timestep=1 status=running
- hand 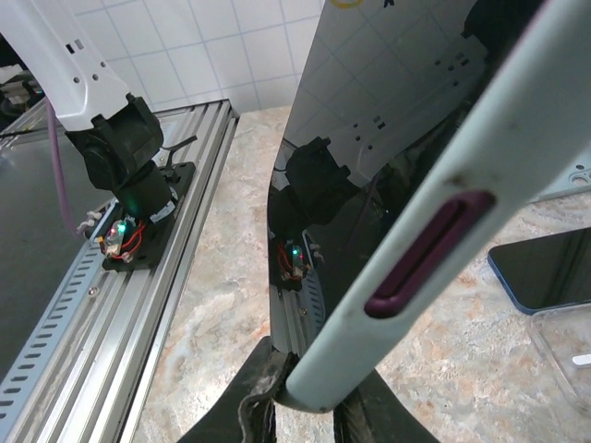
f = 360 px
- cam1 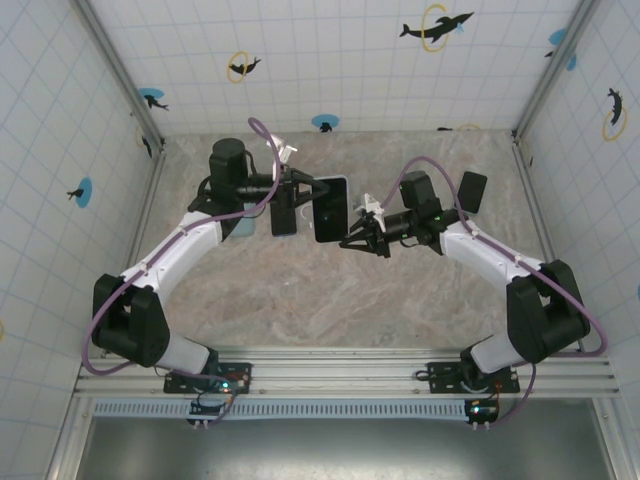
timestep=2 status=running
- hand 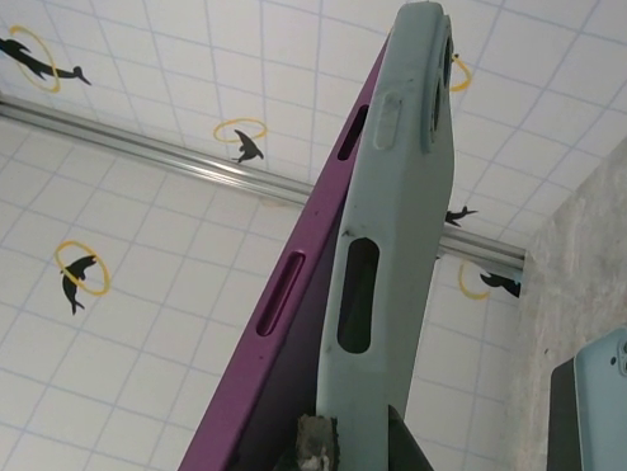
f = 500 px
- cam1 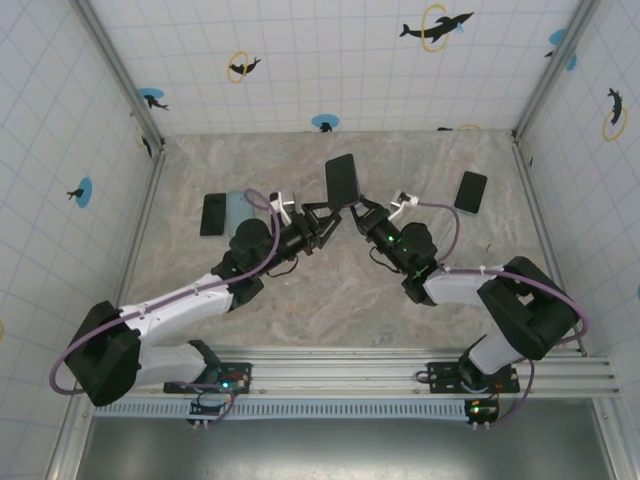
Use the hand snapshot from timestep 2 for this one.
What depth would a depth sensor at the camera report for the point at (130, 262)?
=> 0.803 meters
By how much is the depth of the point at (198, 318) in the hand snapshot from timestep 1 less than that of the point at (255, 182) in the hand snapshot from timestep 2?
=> 0.505 meters
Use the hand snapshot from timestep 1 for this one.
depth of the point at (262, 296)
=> 0.353 meters
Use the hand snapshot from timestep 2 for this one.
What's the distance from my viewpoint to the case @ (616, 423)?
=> 0.383 meters
